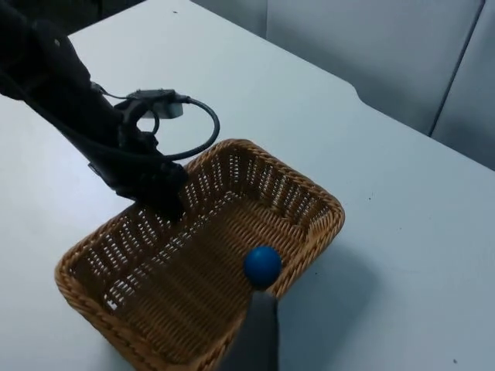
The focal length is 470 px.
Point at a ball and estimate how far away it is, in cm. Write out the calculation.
Position in the image: (261, 264)
Edge pixels: (248, 280), (277, 251)
Apparent span = √((277 - 248)² + (280 - 251)²) = 41 px
Real span ≈ 4.8 cm
Distance = focal length × real span / apparent span = 470 × 4.8 / 41 = 55.0 cm
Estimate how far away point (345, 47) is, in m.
0.836
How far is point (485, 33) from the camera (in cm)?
65.1
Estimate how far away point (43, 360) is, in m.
0.502
